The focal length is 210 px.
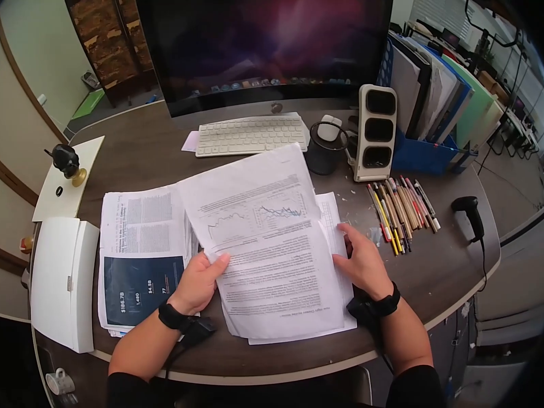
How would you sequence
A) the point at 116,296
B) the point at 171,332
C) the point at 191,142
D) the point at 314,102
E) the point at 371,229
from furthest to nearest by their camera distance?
1. the point at 314,102
2. the point at 191,142
3. the point at 371,229
4. the point at 116,296
5. the point at 171,332

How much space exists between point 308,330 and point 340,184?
33.9 cm

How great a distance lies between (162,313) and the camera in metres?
0.270

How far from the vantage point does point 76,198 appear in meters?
0.423

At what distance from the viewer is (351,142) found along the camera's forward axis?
0.509m

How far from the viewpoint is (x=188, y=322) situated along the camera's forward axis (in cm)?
28.4

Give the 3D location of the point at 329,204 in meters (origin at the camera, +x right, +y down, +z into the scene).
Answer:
(0.126, 0.002, 0.445)

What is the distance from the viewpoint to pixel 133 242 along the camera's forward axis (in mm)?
356

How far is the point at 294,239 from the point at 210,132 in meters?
0.373

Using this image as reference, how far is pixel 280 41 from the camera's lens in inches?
12.79

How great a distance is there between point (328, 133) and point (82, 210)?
732 mm

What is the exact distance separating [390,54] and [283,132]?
359 millimetres

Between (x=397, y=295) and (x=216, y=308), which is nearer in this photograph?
(x=397, y=295)

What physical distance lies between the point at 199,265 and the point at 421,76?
54.6 cm

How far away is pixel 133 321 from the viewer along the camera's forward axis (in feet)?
0.975

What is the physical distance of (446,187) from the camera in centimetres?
50.3

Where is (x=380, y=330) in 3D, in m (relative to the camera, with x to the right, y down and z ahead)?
(0.212, 0.238, 0.303)

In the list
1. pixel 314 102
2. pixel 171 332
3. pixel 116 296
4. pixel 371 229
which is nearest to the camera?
pixel 171 332

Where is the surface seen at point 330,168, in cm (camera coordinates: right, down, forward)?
(14.6, -8.7, 50.4)

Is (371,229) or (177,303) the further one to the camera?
(371,229)

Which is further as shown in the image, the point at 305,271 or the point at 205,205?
the point at 205,205

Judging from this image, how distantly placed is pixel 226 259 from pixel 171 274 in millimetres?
117

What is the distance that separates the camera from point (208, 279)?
30.9 centimetres
